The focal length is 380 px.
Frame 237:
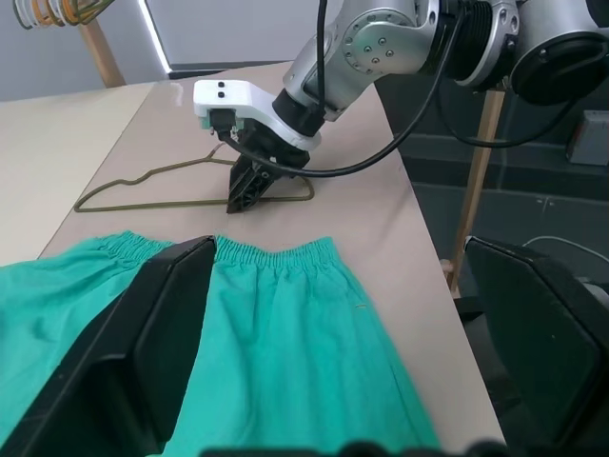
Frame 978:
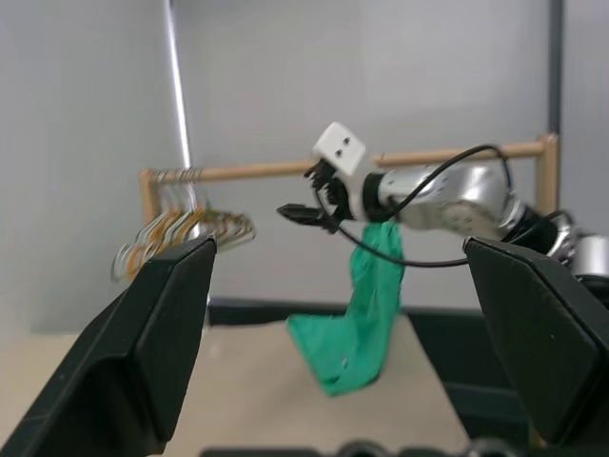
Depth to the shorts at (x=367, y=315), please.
614 millimeters
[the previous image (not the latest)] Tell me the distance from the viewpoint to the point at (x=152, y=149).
495 millimeters
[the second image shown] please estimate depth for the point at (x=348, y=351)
594 millimeters
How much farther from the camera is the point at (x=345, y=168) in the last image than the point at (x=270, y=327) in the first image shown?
184 millimeters
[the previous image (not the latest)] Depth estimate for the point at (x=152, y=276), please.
74 millimeters
